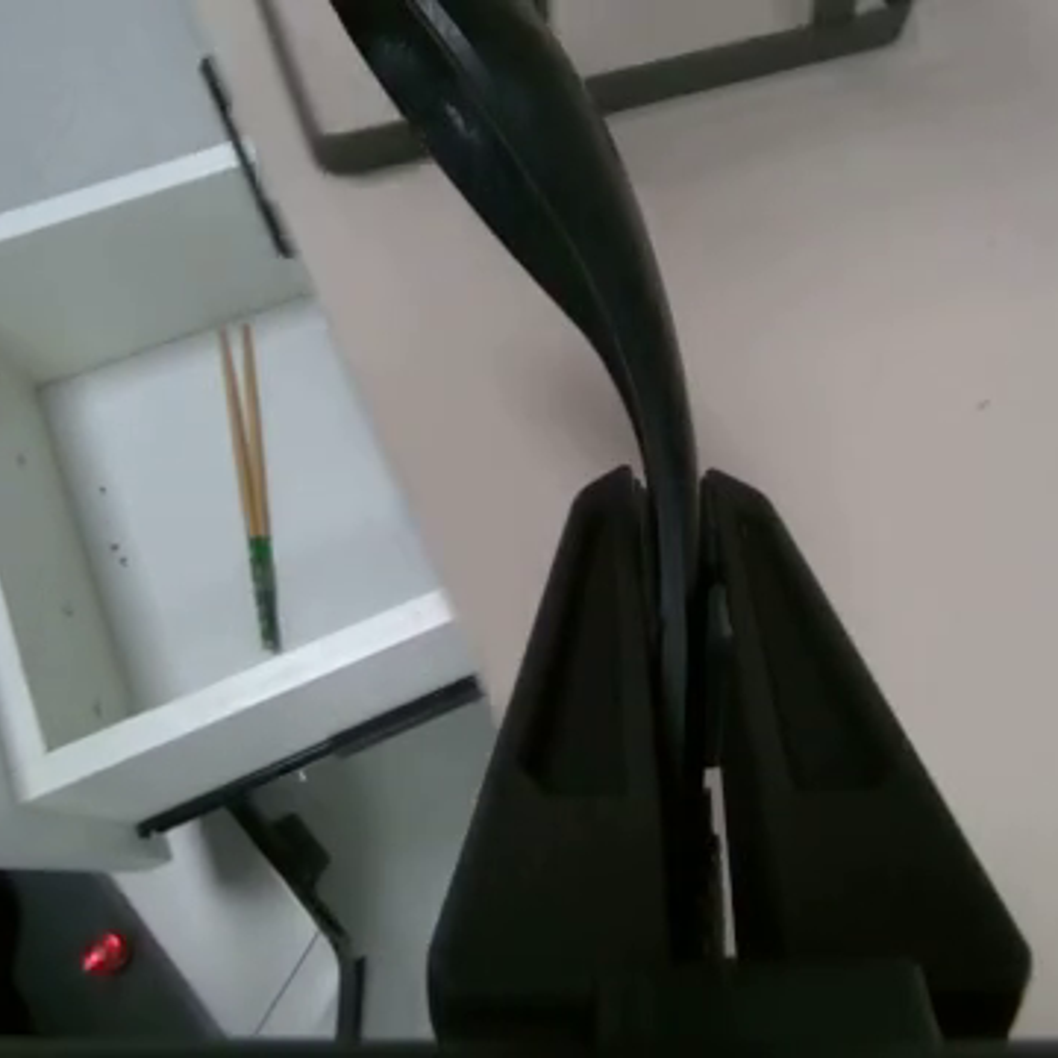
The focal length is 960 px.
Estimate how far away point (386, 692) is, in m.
0.530
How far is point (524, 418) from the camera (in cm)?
19.9
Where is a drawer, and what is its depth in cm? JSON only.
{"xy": [16, 333], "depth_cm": 59.7}
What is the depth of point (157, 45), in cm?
117.2
